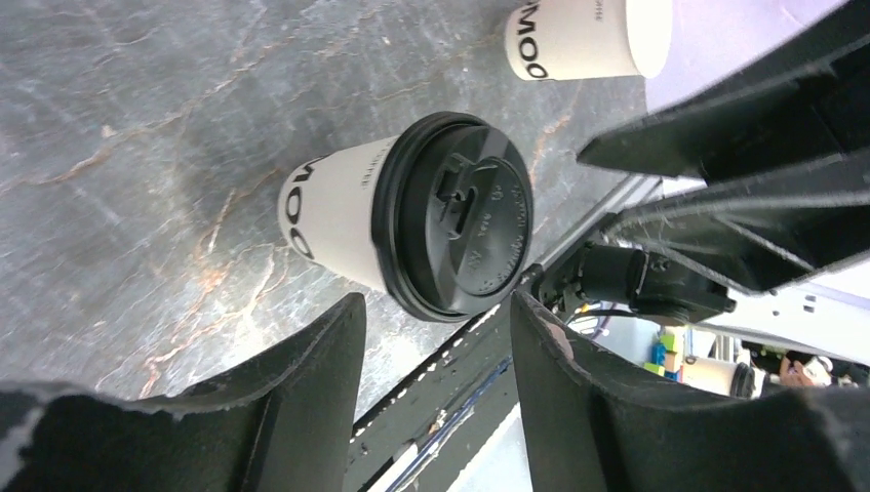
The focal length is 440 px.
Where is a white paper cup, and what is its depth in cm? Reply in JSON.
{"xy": [575, 40], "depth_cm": 33.3}
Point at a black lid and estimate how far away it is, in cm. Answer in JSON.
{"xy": [451, 217], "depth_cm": 17.0}
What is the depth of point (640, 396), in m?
0.065
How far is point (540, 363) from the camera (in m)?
0.101
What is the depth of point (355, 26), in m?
0.269
